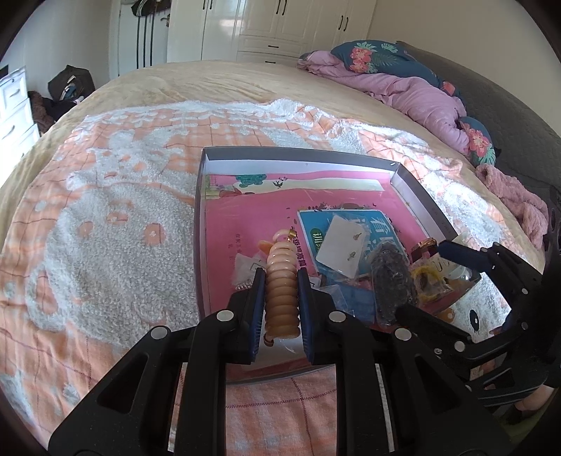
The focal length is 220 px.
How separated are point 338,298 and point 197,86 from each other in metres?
0.72

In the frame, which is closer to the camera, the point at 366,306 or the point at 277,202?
the point at 366,306

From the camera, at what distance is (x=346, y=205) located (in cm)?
25.8

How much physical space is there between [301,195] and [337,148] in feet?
0.59

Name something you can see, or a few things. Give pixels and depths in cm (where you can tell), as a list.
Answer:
- shallow grey-rimmed box (302, 154): 26.5 cm
- peach coiled bracelet (281, 281)

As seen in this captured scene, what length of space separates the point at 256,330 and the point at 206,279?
0.09 metres

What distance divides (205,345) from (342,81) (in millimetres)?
1523

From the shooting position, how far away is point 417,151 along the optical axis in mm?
467

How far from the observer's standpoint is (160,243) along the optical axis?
0.575ft

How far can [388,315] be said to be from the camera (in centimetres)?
14.0

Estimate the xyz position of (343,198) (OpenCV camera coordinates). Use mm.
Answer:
(81, -33, 267)

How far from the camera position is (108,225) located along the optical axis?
171 millimetres

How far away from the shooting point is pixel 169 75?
69.7cm

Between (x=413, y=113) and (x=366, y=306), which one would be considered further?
(x=413, y=113)

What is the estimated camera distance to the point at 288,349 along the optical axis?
134 millimetres

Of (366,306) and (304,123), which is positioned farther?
(304,123)

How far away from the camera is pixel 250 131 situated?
1.153 ft

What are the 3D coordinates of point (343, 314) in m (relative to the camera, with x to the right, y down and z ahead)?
(0.026, 0.037, 0.079)
